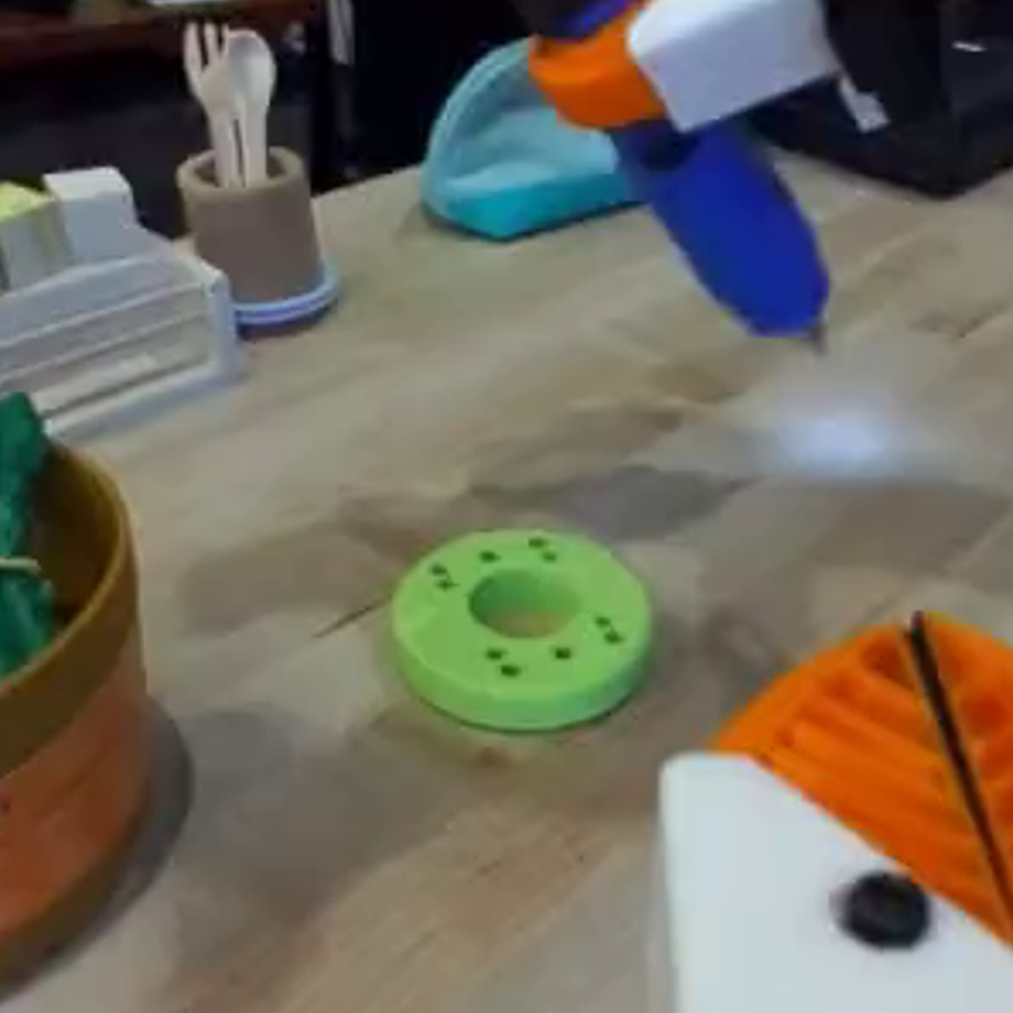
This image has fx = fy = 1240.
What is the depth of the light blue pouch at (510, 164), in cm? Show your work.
True size ~ 9.0 cm
Edge pixels: (451, 96), (560, 222)
Apparent size = sqrt((560 - 451)**2 + (222 - 96)**2) = 167 px
Distance = focal length * true size / apparent size = 1240 * 9.0 / 167 = 66.8 cm
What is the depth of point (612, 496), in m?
0.507
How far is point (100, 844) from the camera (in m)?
0.317
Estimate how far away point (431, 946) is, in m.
0.335
